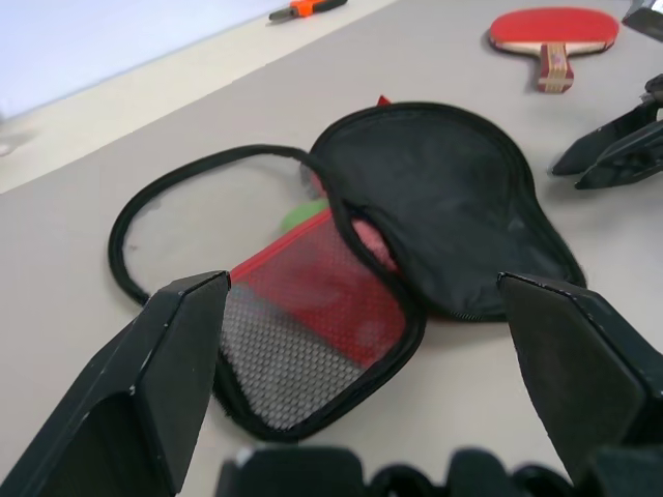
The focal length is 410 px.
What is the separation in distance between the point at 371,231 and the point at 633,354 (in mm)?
207

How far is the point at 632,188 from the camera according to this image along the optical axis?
28.7 centimetres

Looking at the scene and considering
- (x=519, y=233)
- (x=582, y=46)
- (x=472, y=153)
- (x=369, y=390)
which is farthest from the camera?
(x=582, y=46)

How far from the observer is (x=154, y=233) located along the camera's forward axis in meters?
0.303

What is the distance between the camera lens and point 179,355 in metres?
0.070

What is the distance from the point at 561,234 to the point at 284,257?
0.183m

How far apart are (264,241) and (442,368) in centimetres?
14.3

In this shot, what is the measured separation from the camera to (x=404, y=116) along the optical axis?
37.1cm

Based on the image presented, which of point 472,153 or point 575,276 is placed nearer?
point 575,276

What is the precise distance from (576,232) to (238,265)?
22.3 cm

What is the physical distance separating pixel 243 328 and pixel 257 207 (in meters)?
0.108

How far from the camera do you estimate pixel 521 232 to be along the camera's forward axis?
0.258 meters

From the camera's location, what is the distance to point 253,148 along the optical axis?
1.190 feet

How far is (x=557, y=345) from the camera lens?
7.8 centimetres

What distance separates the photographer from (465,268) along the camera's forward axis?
0.241 metres

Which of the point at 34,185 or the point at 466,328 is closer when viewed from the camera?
the point at 466,328

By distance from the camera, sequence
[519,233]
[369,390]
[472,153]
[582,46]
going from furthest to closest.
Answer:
[582,46]
[472,153]
[519,233]
[369,390]

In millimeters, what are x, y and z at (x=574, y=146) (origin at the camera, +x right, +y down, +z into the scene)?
(182, -78, 301)

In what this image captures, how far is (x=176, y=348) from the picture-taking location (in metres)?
0.069

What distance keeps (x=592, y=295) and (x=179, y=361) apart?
0.248 feet

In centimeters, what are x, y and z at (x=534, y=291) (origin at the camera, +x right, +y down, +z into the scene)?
(4.4, 0.9, 8.8)

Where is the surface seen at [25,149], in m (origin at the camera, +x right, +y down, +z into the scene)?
(-0.323, -0.108, 0.427)

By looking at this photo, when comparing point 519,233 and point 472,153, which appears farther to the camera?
point 472,153
